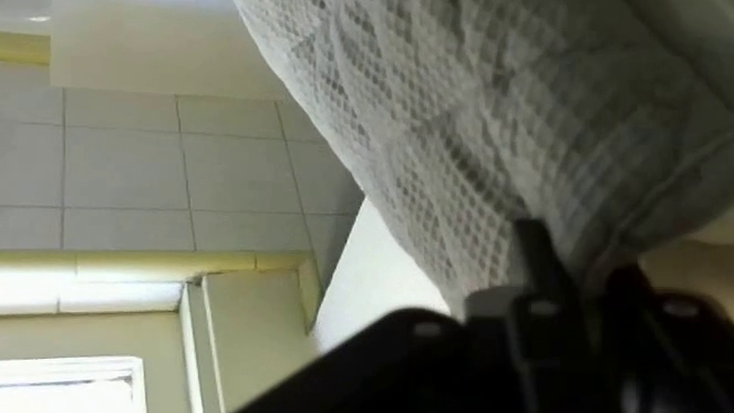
(1) how far away is point x=47, y=112 from the camera in this shot
Solution: around 78.8cm
(2) Is point x=355, y=340 more in the foreground than the mitt at x=452, y=47? (Y/N)
Solution: Y
(3) what is distance of point x=258, y=331 to the camera
Solution: around 69.6cm
(4) How much farther than point x=528, y=94 is point x=144, y=128 from the camera?
Solution: around 65.2cm
(5) Which is the far one, point x=308, y=320 or point x=539, y=238?
Solution: point x=308, y=320
(6) what is distance between the mitt at x=452, y=47 and point x=258, y=331
Solution: around 55.4cm
